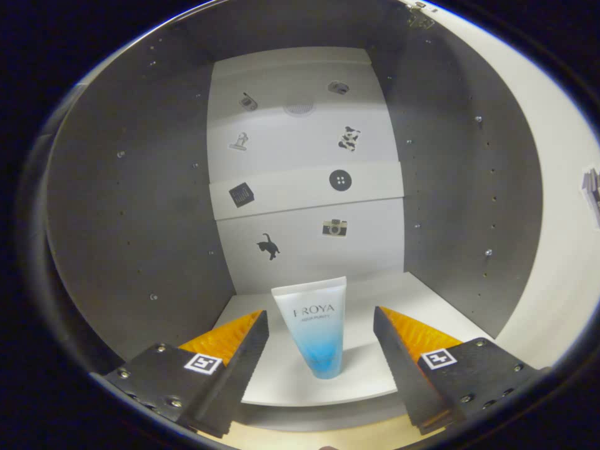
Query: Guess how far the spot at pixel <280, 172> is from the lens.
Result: Roughly 0.338 metres from the viewpoint.
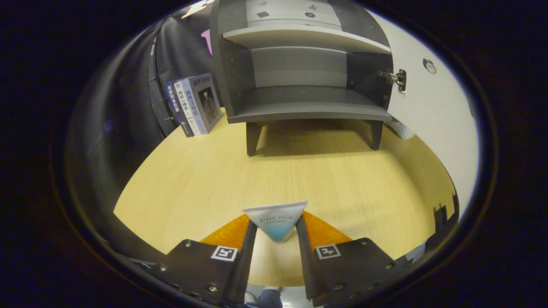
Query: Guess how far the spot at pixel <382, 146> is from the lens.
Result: Roughly 0.319 metres from the viewpoint.
